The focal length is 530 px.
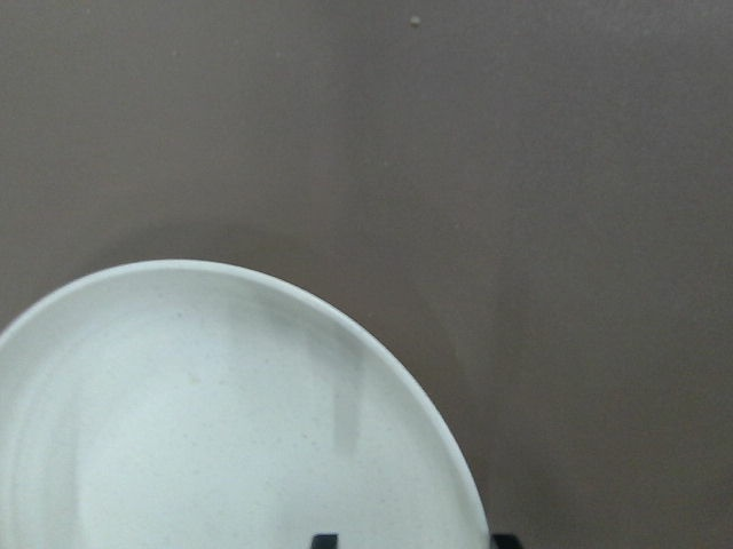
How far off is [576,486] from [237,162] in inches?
6.13

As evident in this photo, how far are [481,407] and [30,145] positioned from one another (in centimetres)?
20.3

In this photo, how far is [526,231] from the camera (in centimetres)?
16.4

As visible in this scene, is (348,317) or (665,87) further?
(348,317)

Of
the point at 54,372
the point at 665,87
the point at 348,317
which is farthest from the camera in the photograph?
the point at 54,372

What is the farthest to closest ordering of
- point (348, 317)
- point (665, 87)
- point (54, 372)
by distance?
point (54, 372) → point (348, 317) → point (665, 87)

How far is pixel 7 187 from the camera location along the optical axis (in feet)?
0.721

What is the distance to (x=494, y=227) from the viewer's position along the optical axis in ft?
0.546

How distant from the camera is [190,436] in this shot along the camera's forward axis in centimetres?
20.1

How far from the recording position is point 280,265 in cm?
18.8

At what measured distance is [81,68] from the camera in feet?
0.673

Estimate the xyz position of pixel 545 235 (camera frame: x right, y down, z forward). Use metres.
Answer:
(0.054, -0.012, 0.162)

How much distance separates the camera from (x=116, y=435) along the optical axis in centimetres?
21.1

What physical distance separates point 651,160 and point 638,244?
24 mm

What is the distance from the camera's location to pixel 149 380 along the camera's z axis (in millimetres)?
203

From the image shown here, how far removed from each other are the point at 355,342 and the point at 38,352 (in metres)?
0.126

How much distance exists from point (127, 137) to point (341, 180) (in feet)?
0.289

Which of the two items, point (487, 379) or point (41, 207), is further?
point (41, 207)

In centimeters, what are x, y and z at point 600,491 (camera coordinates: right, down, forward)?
(7.1, 6.7, 16.2)

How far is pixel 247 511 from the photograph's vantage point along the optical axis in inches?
7.73

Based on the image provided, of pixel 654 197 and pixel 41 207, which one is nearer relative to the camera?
pixel 654 197

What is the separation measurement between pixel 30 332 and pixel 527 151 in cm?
19.1

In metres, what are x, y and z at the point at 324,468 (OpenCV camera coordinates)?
(-0.015, 0.069, 0.185)
